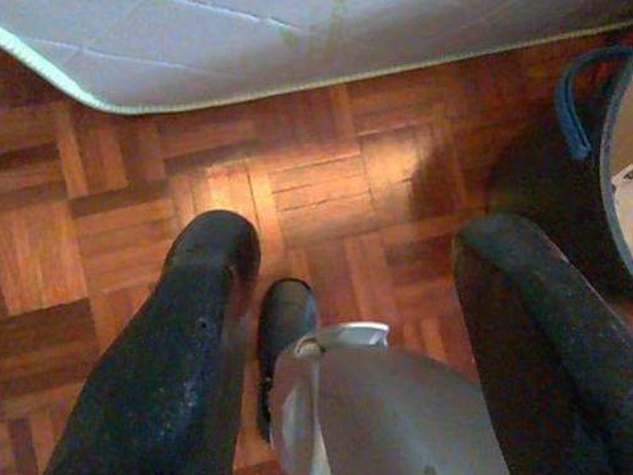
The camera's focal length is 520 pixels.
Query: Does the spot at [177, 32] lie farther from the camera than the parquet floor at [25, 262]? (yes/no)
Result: No.
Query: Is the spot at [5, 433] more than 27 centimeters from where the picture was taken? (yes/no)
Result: Yes.
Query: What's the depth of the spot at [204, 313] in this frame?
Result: Roughly 6.9 centimeters from the viewpoint.
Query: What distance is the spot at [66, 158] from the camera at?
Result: The depth is 61.9 centimeters.
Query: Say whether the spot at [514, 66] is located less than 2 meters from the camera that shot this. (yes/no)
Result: Yes.
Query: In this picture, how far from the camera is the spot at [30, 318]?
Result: 61.7 centimeters from the camera.
